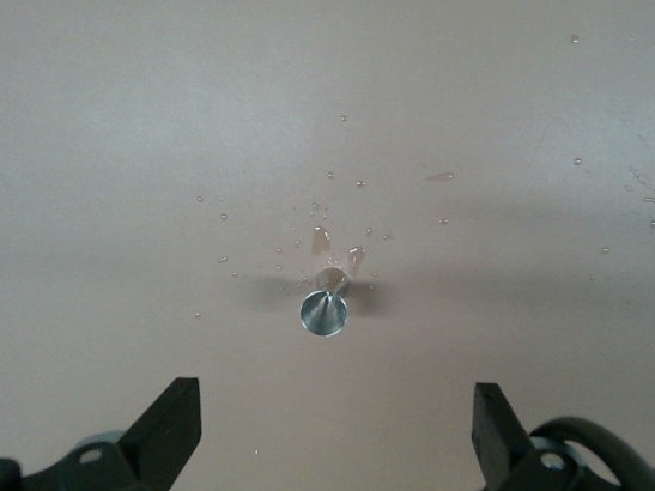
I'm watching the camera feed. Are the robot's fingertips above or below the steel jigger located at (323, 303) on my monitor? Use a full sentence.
In the photo, the robot's fingertips are below the steel jigger located at (323, 303).
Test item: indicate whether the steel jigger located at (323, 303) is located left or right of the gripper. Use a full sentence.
Relative to the gripper, the steel jigger located at (323, 303) is on the left.
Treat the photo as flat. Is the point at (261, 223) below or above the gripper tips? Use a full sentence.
In the photo, the point at (261, 223) is above the gripper tips.
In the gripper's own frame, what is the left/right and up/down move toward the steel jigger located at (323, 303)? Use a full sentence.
It's 0.034 meters to the left and 0.040 meters down in the gripper's frame.
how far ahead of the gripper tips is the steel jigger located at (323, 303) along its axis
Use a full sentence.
The approach depth from the fingertips to the steel jigger located at (323, 303) is about 0.309 meters.
